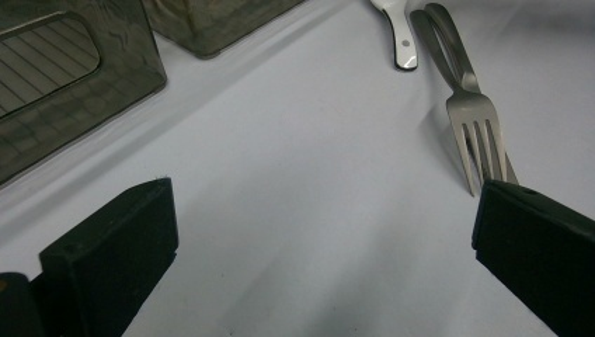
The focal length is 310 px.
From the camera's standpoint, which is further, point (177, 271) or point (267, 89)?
point (267, 89)

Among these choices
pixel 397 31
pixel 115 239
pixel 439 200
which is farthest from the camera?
pixel 397 31

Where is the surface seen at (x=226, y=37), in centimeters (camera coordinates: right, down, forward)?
(-5.2, -9.6, 22.1)

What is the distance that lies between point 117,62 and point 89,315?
152 millimetres

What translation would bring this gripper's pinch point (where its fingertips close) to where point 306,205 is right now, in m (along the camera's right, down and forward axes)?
(-0.005, 0.011, 0.043)

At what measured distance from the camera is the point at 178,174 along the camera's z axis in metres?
0.163

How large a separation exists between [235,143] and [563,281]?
15.2 centimetres

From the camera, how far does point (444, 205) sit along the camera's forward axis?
160 millimetres

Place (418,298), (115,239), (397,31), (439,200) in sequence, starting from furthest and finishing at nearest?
(397,31), (439,200), (418,298), (115,239)

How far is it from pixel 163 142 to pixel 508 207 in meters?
0.166

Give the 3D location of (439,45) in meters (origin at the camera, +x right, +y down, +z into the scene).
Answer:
(0.116, -0.100, 0.246)

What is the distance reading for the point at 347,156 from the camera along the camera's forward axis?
176mm

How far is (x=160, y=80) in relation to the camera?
0.197m

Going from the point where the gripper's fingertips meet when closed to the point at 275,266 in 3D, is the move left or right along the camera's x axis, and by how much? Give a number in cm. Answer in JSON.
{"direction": "left", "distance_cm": 1.9}

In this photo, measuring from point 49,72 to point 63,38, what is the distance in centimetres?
1.7

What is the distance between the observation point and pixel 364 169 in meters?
0.171

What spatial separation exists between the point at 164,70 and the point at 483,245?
21.3 centimetres

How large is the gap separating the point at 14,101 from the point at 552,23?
0.406 meters

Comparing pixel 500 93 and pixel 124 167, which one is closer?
pixel 124 167

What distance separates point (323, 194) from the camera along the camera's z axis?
160 millimetres

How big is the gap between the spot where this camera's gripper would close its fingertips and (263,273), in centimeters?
5.1

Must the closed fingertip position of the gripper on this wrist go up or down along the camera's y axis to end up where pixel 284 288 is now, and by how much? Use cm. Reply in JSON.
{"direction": "down", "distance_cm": 4.4}

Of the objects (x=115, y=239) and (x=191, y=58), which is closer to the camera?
(x=115, y=239)

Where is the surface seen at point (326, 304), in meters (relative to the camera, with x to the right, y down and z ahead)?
(0.012, 0.057, 0.129)

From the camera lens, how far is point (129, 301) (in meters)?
0.068

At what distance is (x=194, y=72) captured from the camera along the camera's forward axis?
21.2cm

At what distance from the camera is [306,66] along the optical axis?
223 millimetres
